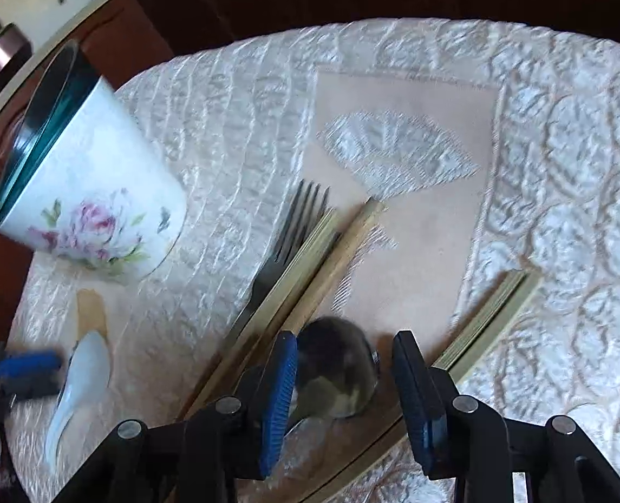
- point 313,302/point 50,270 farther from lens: point 50,270
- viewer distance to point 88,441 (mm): 165
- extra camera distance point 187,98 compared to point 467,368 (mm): 134
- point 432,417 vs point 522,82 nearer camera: point 432,417
